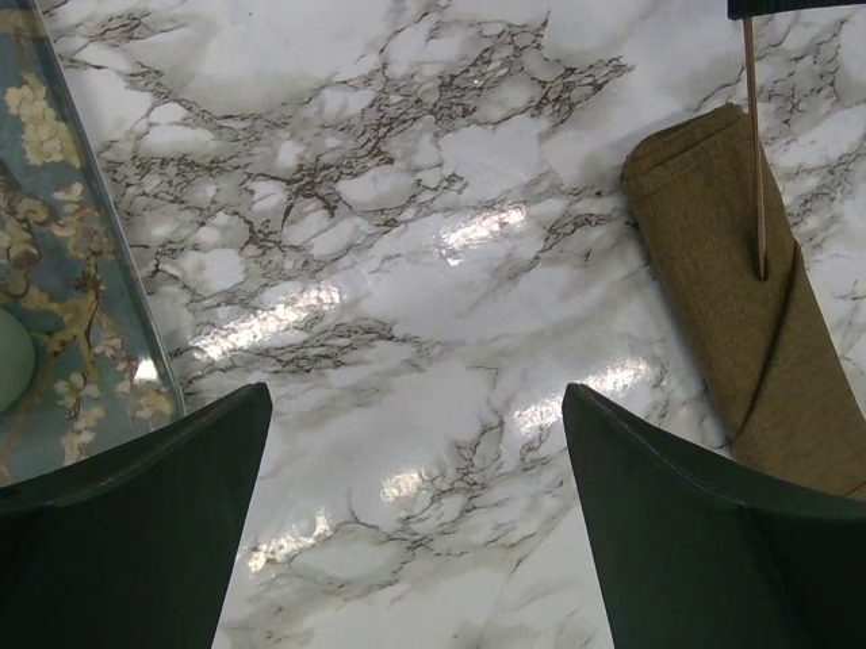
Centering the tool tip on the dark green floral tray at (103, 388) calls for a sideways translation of 15.6 cm left.
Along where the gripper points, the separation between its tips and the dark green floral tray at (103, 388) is 6.1 cm.
